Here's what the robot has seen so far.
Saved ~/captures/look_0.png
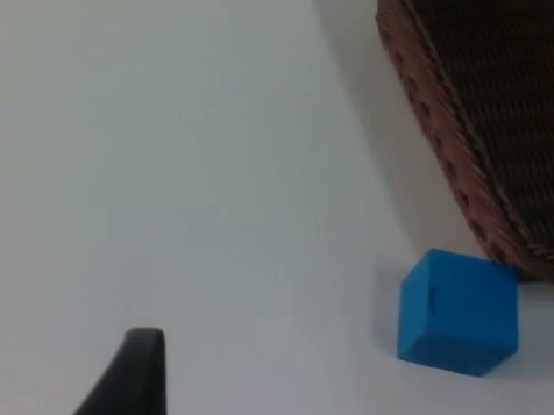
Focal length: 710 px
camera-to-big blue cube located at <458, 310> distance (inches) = 14.9
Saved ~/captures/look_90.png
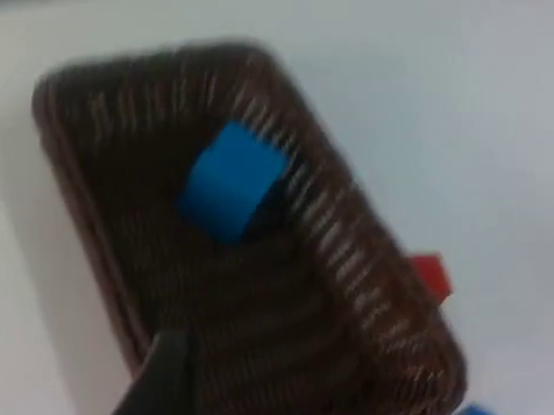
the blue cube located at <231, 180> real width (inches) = 2.0
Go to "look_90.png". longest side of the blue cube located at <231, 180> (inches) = 2.8
